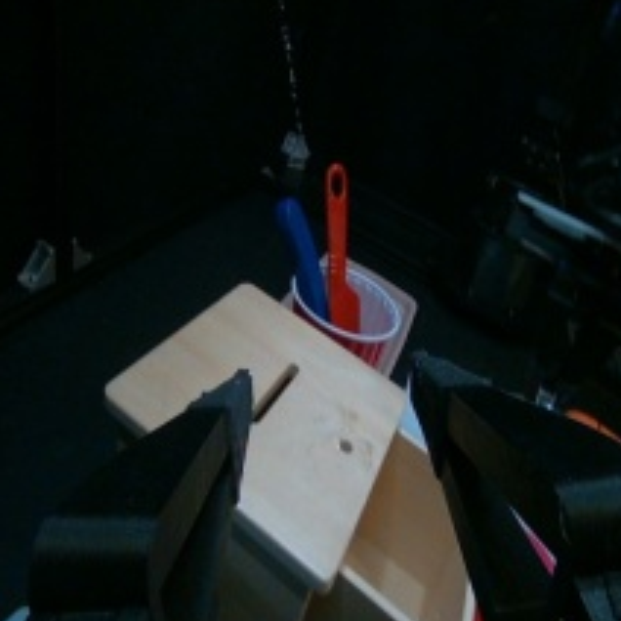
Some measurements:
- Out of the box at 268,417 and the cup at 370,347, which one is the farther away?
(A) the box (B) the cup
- (B)
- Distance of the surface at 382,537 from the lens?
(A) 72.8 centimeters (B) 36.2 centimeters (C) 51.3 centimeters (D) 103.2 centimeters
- (B)
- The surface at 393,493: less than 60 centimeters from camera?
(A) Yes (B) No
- (A)
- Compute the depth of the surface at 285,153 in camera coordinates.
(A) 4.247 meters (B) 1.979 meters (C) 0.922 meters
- (C)
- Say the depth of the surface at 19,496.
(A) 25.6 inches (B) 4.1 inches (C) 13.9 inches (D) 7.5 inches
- (C)
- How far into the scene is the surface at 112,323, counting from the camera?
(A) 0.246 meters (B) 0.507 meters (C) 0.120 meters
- (B)
